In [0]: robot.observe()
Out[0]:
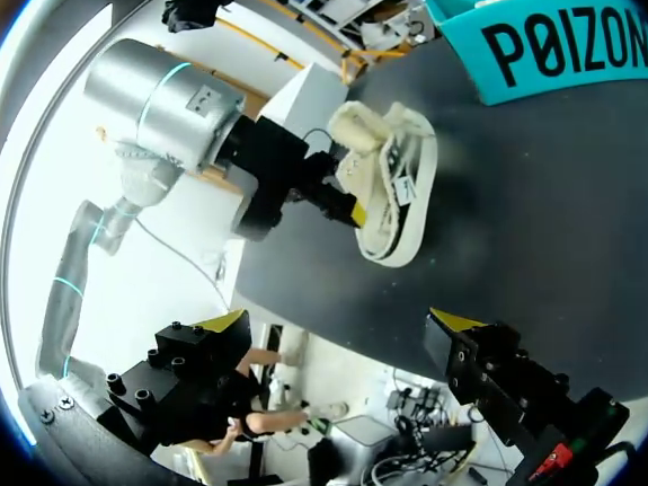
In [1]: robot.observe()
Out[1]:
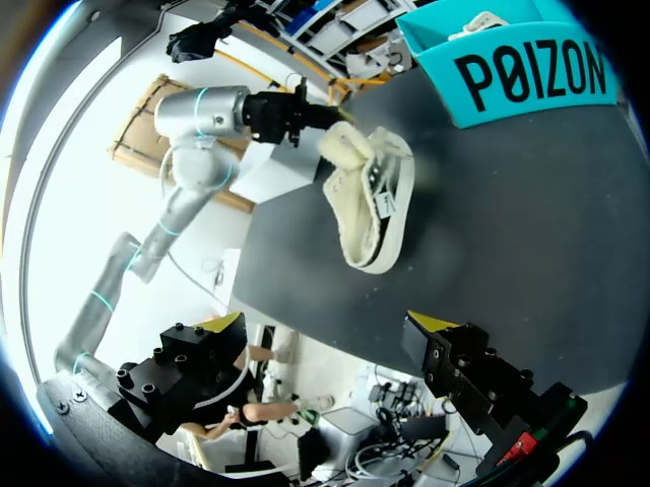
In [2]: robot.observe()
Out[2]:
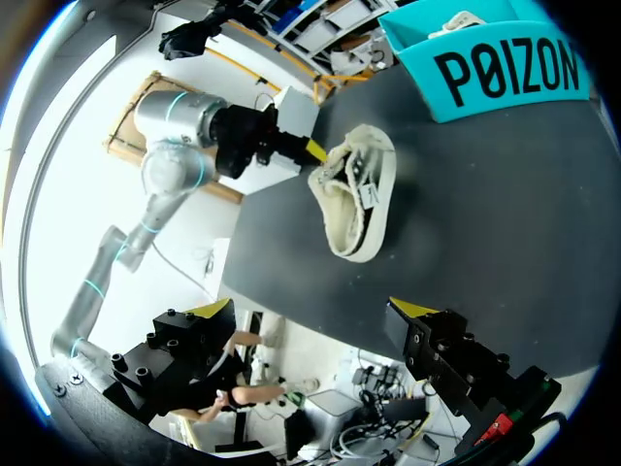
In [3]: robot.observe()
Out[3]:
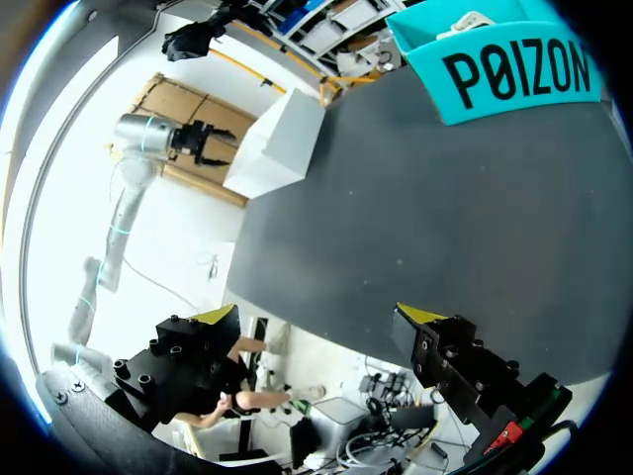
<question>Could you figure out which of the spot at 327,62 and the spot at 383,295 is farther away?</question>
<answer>the spot at 327,62</answer>
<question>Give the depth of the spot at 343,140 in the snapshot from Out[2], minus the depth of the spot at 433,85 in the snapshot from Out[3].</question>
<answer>26.1 cm</answer>
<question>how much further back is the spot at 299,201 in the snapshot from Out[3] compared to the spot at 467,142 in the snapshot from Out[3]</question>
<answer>about 31.3 cm</answer>
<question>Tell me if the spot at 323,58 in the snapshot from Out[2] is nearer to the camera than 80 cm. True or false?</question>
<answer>false</answer>
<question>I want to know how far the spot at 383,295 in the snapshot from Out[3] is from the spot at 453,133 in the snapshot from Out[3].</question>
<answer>about 29.1 cm</answer>
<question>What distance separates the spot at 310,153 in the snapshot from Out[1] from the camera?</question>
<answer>about 56.9 cm</answer>
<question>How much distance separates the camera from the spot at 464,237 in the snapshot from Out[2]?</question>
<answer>about 21.1 cm</answer>
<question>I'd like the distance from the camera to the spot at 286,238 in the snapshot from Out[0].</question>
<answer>about 60.5 cm</answer>
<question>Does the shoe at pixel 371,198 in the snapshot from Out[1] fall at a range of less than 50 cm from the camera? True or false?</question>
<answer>true</answer>
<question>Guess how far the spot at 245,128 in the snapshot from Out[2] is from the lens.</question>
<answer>about 25.5 cm</answer>
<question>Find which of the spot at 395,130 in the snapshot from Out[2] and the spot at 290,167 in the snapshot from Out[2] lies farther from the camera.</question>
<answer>the spot at 290,167 in the snapshot from Out[2]</answer>
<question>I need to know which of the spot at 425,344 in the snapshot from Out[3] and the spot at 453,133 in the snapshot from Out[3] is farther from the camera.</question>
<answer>the spot at 453,133 in the snapshot from Out[3]</answer>
